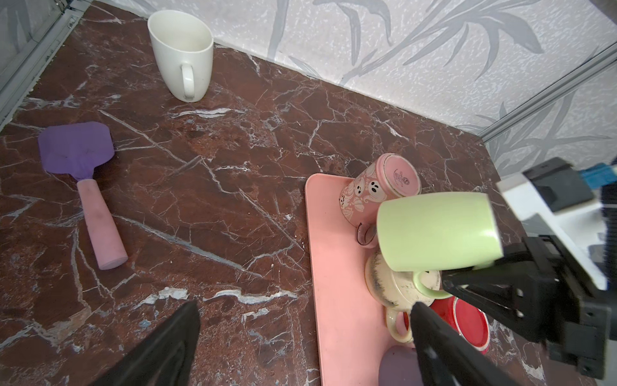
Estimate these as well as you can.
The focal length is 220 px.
Q1. For the fingers to point straight at the purple spatula, how much horizontal and vertical travel is needed?
A1. 29.1 cm to the left; 1.3 cm up

Q2. how far should the hand go to the side and up or down to be in front of the white mug at x=181, y=35
A2. 19.5 cm to the left; 14.1 cm up

Q3. gripper has to go left to reach the pink tray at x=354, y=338? Reply YES or NO.
A3. NO

Q4. distance left right from fingers to the pink mug at x=388, y=180?
A4. 12.3 cm to the right

Q5. Quick check: fingertips to the purple spatula, along the approach axis, how far?
A5. 21.2 cm

Q6. In the wrist-mounted camera's frame, is an up or a down shift needed to point at the pink tray?
A6. down

